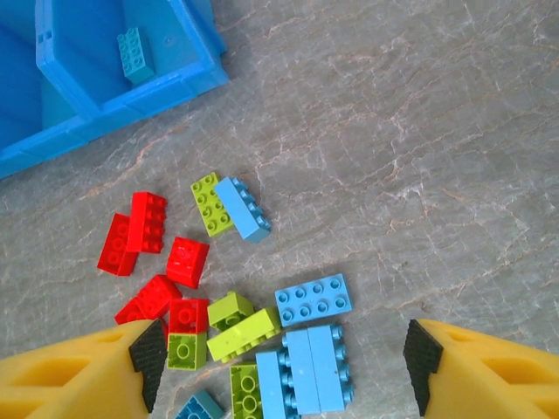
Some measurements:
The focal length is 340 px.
If this photo were rotated a quarter turn anticlockwise, which part would the green square lego at x=187, y=355 end up in, bottom or top?
Bottom
If objects in the photo were listed from top to bottom, which of the light-blue brick at x=253, y=227 or the green square lego at x=187, y=355 would come later?
The green square lego
